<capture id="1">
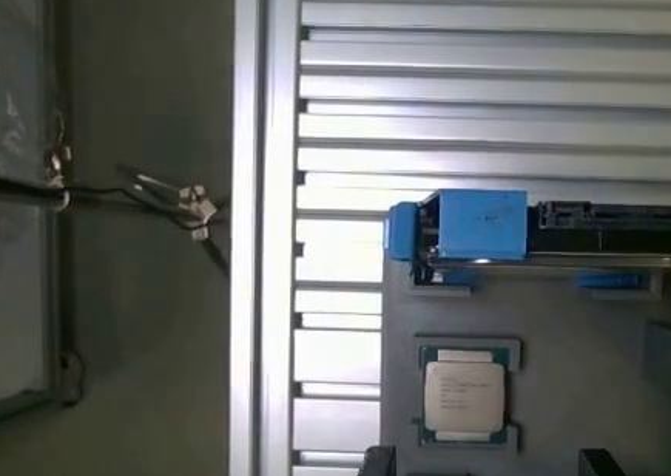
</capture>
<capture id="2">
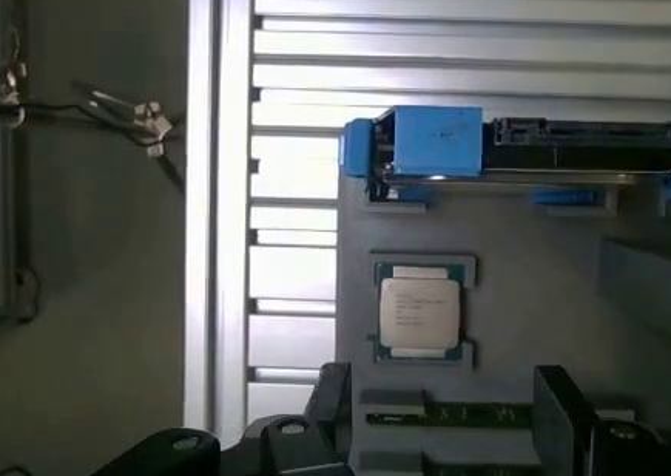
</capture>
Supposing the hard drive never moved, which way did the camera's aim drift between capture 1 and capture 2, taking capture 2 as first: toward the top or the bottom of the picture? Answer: the top
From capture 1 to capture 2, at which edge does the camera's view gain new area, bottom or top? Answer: bottom
